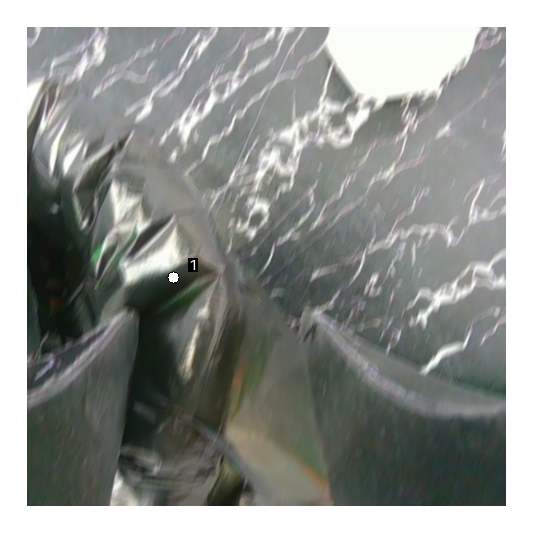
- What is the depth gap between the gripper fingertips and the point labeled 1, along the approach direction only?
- 0.3 in
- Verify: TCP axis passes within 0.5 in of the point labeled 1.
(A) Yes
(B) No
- B
